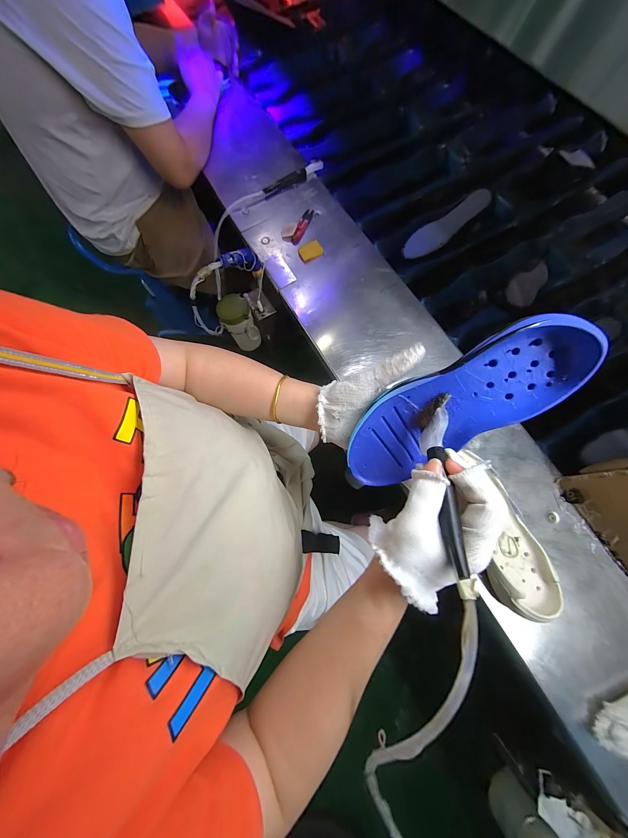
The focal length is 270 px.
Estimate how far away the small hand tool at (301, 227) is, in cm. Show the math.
Edges: (312, 209), (293, 244)
Real size across the view ≈ 9.4 cm
Size in the image = sqrt((312 - 293)^2 + (244 - 209)^2) = 40 px
Depth = focal length * real size / size in the image = 270 * 9.4 / 40 = 63.5 cm
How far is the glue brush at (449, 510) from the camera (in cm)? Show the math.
Edges: (435, 399), (464, 600)
Real size across the view ≈ 16.8 cm
Size in the image = sqrt((464 - 435)^2 + (600 - 399)^2) = 203 px
Depth = focal length * real size / size in the image = 270 * 16.8 / 203 = 22.3 cm
